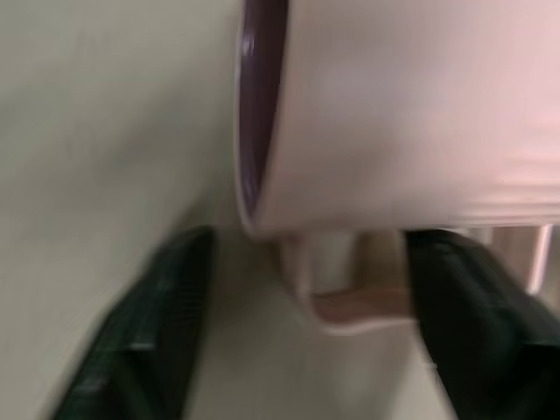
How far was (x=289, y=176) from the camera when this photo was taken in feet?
0.210

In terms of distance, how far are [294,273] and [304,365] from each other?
3.0 cm

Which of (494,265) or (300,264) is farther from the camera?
(300,264)

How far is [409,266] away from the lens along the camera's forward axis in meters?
0.087

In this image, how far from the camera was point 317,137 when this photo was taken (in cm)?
6.0

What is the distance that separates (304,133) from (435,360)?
0.060 m

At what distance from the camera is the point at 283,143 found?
0.062 metres

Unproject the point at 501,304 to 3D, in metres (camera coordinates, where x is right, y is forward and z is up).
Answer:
(0.041, 0.062, -0.017)

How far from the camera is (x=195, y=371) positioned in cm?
7.8

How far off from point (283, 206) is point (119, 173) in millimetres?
59

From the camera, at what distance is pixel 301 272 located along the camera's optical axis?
0.314ft

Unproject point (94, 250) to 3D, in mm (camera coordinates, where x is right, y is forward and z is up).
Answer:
(-50, 95, -11)

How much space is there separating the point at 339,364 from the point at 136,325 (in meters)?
0.068

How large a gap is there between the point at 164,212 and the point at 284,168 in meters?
0.052

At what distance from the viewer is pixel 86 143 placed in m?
0.102

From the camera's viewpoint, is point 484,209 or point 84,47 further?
point 84,47

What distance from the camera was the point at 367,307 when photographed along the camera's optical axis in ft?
0.330

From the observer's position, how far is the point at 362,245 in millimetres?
107

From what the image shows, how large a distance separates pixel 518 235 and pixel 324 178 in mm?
82

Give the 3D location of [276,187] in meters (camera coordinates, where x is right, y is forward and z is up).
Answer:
(0.000, 0.066, 0.004)

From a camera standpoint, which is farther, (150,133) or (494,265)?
(150,133)
